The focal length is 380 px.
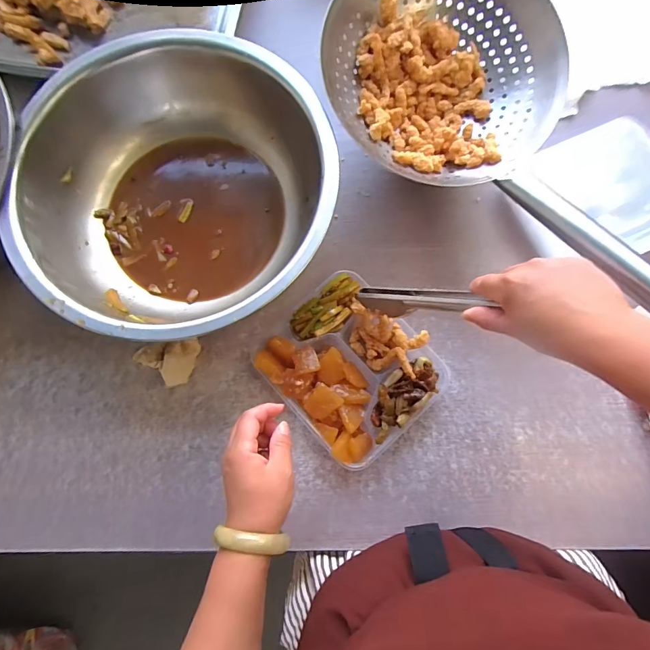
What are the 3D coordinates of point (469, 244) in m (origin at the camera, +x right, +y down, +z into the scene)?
(0.209, -0.115, 0.558)

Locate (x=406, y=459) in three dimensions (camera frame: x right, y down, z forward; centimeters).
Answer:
(10.5, 17.5, 48.7)

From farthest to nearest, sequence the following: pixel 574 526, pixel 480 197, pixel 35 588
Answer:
pixel 35 588, pixel 480 197, pixel 574 526

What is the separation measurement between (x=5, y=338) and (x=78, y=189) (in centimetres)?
23.4

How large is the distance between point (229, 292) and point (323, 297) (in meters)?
0.14

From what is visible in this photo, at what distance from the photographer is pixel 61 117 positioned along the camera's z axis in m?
0.50

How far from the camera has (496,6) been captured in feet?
1.67

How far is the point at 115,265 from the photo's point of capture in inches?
21.12

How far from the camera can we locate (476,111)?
52.9 centimetres

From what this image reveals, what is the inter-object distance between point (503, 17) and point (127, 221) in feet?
1.88

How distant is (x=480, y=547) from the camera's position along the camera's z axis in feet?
1.18

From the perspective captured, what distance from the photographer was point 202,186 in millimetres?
571

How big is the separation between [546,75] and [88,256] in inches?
24.94

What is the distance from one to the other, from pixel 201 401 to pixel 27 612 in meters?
1.06

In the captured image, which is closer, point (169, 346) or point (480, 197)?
point (169, 346)

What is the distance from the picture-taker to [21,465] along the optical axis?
493mm

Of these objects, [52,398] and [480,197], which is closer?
[52,398]

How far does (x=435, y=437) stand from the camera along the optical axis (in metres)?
0.49

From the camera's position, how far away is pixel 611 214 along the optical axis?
564mm

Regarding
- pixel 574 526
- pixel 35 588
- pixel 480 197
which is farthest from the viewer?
pixel 35 588

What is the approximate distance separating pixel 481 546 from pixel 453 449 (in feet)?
0.45

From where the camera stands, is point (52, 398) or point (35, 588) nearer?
point (52, 398)

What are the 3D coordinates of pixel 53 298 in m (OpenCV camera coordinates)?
(-0.305, -0.028, 0.423)
